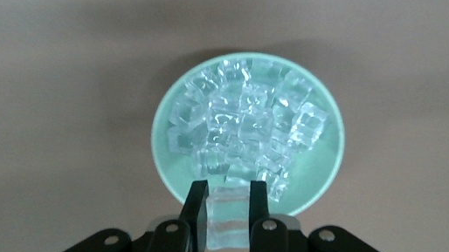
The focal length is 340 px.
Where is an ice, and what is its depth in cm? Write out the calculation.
Pixel: (188, 113)
Edge pixels: (174, 105), (200, 122)
Size in the image = √((200 − 174)² + (122 − 105)²) = 31 px
Actual size ≈ 2.3 cm
Distance from the camera = focal length × actual size / size in the image = 340 × 2.3 / 31 = 25.2 cm
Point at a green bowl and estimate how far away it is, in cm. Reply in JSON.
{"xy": [314, 170], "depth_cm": 25.3}
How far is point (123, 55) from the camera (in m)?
0.270
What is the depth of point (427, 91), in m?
0.281
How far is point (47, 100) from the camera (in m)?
0.280
